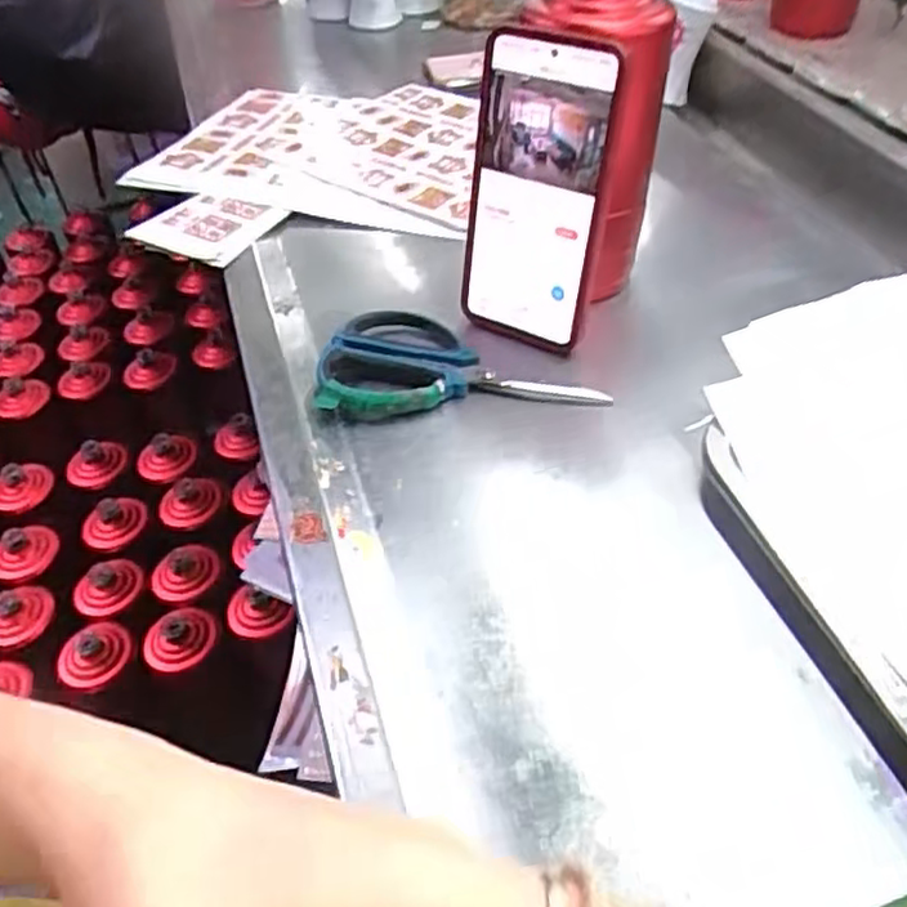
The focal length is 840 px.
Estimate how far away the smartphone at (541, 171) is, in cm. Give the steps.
Edge pixels: (560, 33), (516, 340)
Physical span across the view ~ 17.5 cm
Span in the image = sqrt((560 - 516)**2 + (340 - 33)**2) = 310 px
Distance = focal length * physical span / span in the image = 840 * 17.5 / 310 = 47.4 cm
